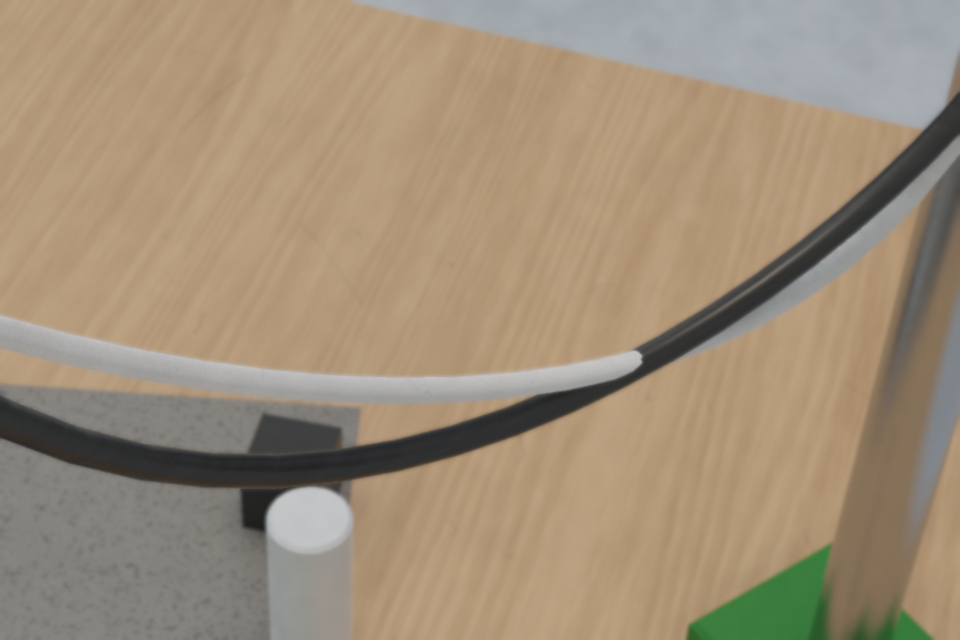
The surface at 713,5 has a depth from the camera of 2092 millimeters.
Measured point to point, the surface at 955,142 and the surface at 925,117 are 1483 millimeters apart.
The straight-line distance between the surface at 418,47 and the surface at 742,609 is 345 millimeters.
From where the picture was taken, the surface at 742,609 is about 718 millimeters away.
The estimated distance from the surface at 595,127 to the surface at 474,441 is 454 millimeters.
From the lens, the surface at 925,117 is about 1982 millimeters away.
